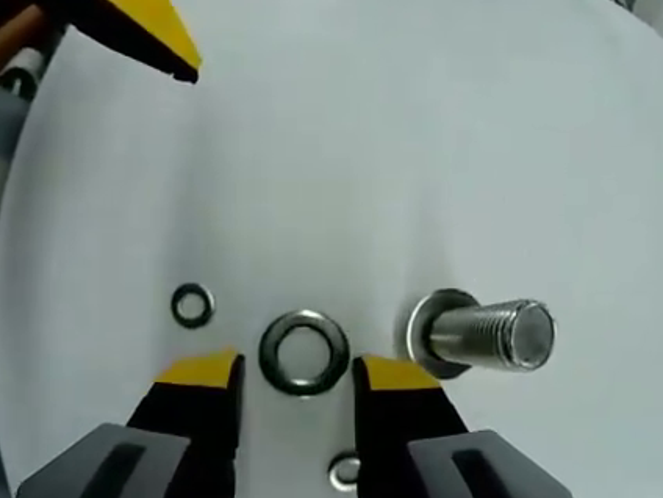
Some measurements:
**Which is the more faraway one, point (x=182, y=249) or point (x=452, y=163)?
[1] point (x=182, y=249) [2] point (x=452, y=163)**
[2] point (x=452, y=163)

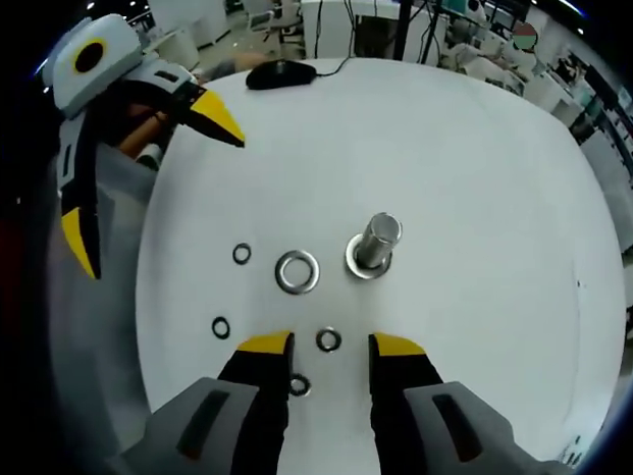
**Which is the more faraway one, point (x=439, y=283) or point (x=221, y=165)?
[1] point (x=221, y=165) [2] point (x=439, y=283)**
[1] point (x=221, y=165)

